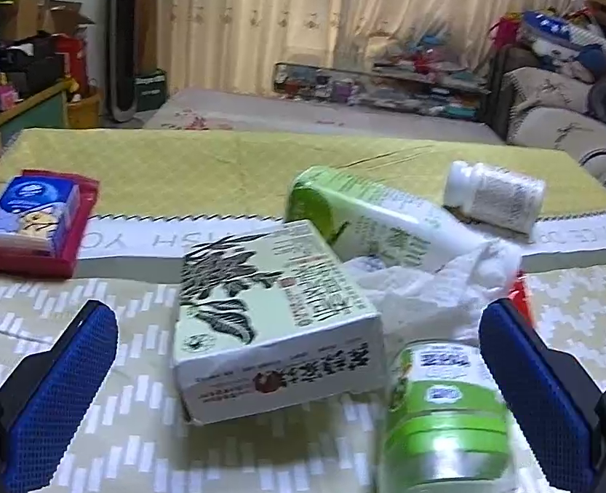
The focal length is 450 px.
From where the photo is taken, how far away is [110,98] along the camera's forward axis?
7.346 ft

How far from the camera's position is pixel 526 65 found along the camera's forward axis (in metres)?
2.110

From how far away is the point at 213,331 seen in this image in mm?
159

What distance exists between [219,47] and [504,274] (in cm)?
284.8

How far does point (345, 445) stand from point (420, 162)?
305 mm

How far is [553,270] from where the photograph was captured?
12.58 inches

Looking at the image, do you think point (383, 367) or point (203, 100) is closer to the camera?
point (383, 367)

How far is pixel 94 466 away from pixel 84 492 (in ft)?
0.046

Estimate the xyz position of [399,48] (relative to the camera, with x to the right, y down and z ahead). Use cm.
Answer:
(64.3, -128.5, 268.7)

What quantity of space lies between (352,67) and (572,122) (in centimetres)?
152.2

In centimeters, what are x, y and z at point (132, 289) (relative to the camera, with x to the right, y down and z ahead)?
(-10.2, 2.8, 25.5)

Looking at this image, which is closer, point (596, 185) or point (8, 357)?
point (8, 357)

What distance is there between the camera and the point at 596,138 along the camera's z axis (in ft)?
4.968

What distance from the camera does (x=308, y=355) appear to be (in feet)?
0.497

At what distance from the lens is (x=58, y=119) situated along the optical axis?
1.833m

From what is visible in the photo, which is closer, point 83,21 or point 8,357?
point 8,357

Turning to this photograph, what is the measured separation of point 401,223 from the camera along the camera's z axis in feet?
0.860
